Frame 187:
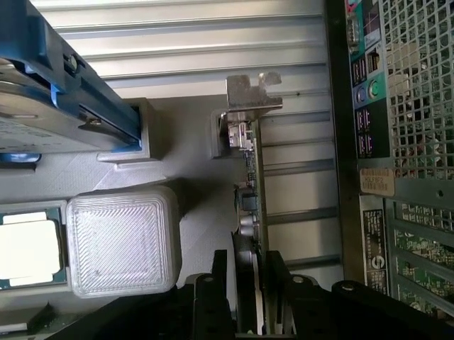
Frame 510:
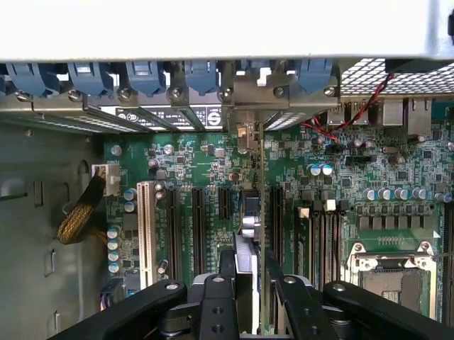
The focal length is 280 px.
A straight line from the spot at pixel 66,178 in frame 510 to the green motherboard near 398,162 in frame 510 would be 24.0 centimetres long.
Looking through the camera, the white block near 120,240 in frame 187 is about 7.3 centimetres away.
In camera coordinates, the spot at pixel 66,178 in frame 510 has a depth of 18.4 centimetres.
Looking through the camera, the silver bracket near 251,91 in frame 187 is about 9.5 centimetres away.
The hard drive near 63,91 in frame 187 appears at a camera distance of 8.1 centimetres.
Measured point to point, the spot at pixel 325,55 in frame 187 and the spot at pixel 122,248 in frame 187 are 21.8 centimetres apart.
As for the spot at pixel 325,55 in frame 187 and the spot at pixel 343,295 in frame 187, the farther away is the spot at pixel 325,55 in frame 187.
